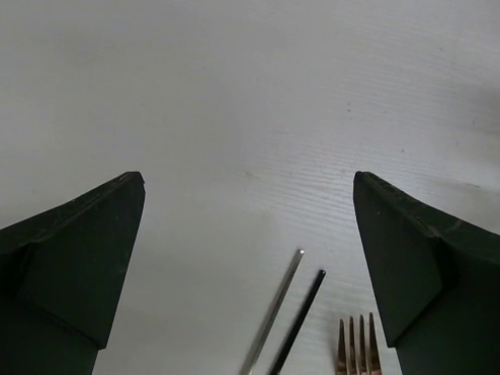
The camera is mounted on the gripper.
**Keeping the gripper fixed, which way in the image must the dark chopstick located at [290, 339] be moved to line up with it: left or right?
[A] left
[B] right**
[A]

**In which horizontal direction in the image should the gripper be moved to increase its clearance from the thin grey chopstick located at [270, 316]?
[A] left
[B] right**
[A]

